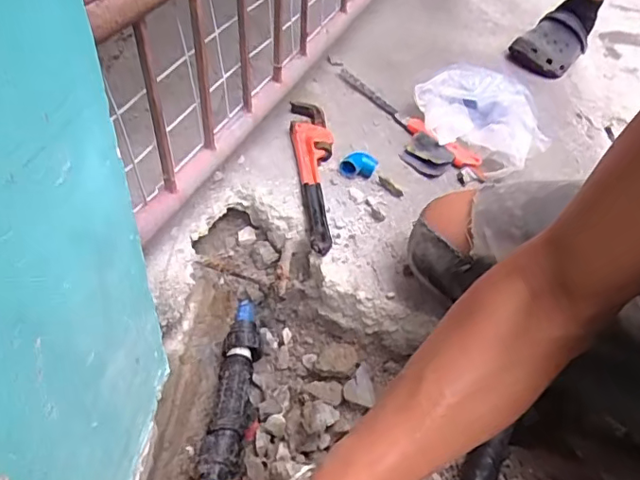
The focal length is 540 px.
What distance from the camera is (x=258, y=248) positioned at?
2.144 ft

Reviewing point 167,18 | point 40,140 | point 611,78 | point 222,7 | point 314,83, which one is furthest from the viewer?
point 611,78

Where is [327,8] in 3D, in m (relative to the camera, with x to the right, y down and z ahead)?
(0.011, -0.321, 0.743)

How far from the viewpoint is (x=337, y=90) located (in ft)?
2.752

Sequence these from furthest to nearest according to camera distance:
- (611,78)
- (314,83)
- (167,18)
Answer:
1. (611,78)
2. (314,83)
3. (167,18)

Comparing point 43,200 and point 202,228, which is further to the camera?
point 202,228

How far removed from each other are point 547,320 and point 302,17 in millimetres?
492

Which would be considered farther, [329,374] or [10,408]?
[329,374]

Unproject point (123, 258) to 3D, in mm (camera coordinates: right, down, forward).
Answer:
(-119, 11, 326)

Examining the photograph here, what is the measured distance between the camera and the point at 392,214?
696mm

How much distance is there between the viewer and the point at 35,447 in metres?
0.250

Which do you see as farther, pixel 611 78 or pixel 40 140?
pixel 611 78

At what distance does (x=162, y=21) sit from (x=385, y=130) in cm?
43.8

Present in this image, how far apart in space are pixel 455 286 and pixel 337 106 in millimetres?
378

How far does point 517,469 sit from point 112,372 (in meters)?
0.406

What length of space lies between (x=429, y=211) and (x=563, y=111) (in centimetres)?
62.9

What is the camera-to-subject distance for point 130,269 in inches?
13.46

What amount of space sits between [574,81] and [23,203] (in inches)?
44.97

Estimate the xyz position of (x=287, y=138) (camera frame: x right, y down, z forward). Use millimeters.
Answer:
(-43, -137, 728)

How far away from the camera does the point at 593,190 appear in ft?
1.054

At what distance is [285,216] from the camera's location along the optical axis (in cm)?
65.4

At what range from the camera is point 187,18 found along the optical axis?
459mm

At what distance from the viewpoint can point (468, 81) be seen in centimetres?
82.8
